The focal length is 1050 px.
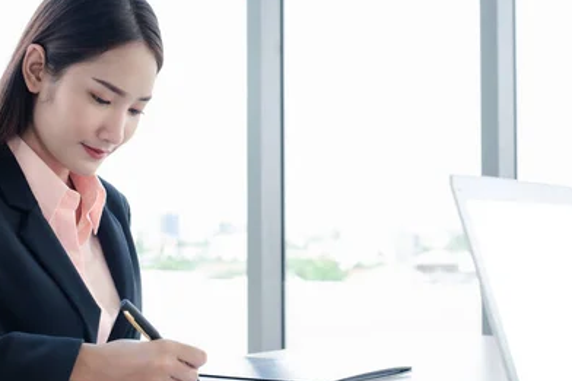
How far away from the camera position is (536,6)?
281 cm

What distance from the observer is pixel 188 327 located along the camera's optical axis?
330 centimetres

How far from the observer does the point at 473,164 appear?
286cm

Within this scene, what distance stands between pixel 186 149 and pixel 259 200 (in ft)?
1.00

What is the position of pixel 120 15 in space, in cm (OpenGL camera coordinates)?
(-26, 27, -162)

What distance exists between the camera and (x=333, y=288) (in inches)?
119

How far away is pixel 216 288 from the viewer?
10.6 ft

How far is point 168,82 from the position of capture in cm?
328

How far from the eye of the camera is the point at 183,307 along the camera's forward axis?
3291 millimetres

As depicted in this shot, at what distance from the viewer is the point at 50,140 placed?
1.63 meters

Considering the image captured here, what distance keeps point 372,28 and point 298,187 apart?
1.72 feet

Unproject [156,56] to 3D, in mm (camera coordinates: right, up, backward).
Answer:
(-206, 214, -1675)

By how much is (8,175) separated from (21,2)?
2422mm

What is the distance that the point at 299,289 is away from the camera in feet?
10.2

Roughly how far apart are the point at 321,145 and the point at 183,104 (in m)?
0.47

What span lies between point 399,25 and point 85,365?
1.90 m

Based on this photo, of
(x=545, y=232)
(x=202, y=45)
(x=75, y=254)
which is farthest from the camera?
(x=202, y=45)

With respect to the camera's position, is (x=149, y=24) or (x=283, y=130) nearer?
(x=149, y=24)

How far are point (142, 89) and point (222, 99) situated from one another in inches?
62.3

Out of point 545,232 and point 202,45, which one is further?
point 202,45

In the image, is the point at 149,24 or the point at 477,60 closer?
the point at 149,24

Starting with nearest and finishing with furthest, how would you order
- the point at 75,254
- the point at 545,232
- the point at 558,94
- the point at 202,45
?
the point at 545,232 → the point at 75,254 → the point at 558,94 → the point at 202,45

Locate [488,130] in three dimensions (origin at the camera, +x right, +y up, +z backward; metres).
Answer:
(0.54, 0.16, -2.80)
